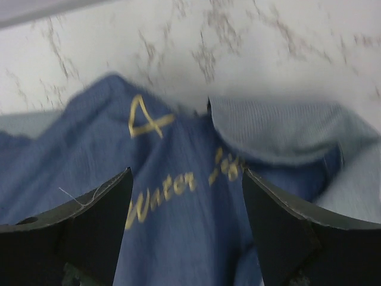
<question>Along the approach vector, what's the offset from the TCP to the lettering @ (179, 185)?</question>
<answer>0.031 m</answer>
